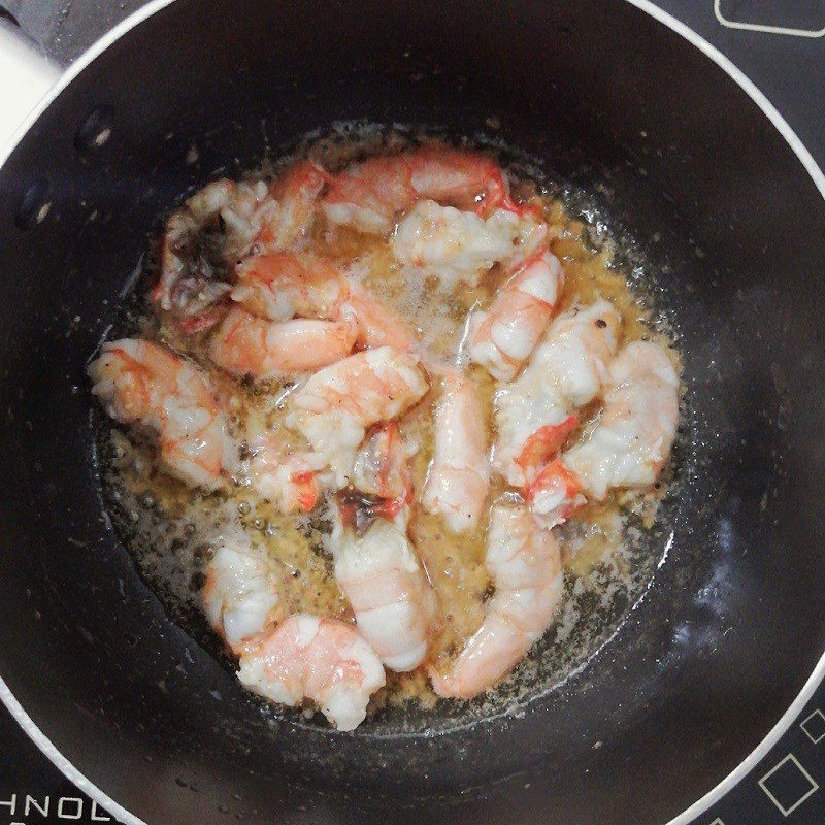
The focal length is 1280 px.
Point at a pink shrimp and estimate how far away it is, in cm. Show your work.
Position in the image: (411, 184)
Opposite edges: (323, 200), (502, 175)
Apparent span = √((502 - 323)² + (200 - 175)²) = 181 px
Physical span ≈ 5.2 cm
Depth = focal length × physical span / apparent span = 1280 × 5.2 / 181 = 36.8 cm
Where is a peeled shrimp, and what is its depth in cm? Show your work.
Position in the image: (509, 603)
Opposite edges: (466, 698), (536, 527)
Apparent span = √((536 - 466)² + (698 - 527)²) = 185 px
Physical span ≈ 5.2 cm
Depth = focal length × physical span / apparent span = 1280 × 5.2 / 185 = 36.0 cm
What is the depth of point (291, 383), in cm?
36.7
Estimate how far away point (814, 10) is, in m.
0.334
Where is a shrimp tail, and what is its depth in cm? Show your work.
Position in the image: (555, 494)
Opposite edges: (541, 526), (566, 466)
Apparent span = √((566 - 541)² + (526 - 466)²) = 65 px
Physical span ≈ 1.8 cm
Depth = focal length × physical span / apparent span = 1280 × 1.8 / 65 = 35.4 cm
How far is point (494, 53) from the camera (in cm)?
33.9
